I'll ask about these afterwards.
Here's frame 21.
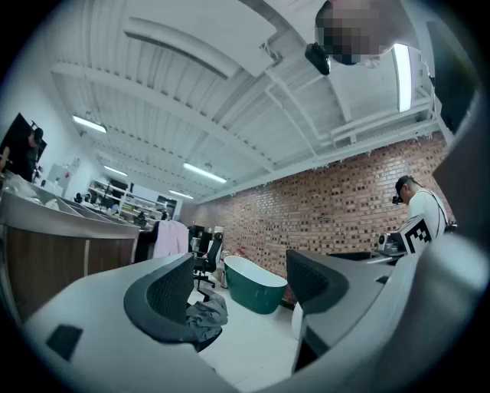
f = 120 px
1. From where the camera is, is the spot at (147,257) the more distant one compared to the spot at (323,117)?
no
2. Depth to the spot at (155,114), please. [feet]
It's 5 feet away.
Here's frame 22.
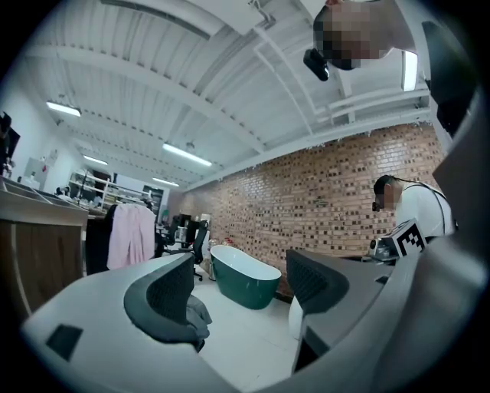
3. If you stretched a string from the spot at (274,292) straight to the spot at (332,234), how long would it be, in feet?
About 4 feet, straight-line.
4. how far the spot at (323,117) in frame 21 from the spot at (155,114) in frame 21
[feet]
roughly 10 feet
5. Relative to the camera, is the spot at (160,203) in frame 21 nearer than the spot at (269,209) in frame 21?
no
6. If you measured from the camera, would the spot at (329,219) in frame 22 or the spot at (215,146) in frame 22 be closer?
Pretty sure it's the spot at (329,219) in frame 22.
